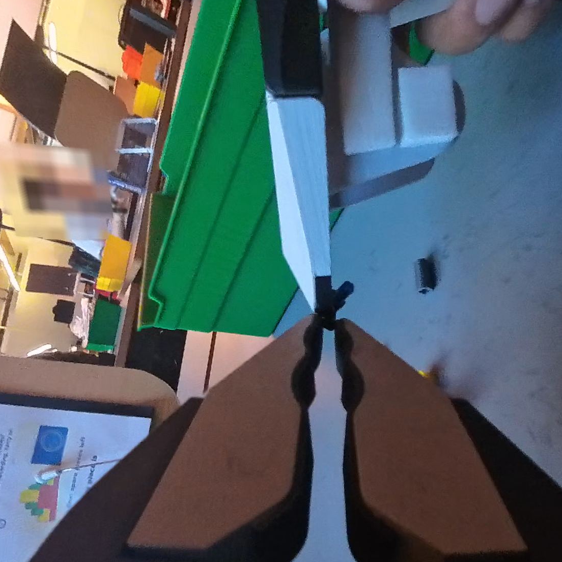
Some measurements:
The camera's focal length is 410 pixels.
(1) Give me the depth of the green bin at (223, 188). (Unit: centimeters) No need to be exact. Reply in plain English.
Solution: The z-distance from the camera to the green bin at (223, 188) is 26 cm.
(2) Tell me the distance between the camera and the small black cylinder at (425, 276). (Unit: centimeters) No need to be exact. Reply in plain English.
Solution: Looking through the camera, the small black cylinder at (425, 276) is about 19 cm away.
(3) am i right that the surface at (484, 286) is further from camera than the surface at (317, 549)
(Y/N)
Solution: N
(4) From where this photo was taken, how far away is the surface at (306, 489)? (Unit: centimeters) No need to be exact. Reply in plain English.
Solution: In camera coordinates, the surface at (306, 489) has a depth of 7 cm.
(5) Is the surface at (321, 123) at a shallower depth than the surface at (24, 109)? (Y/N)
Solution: Y
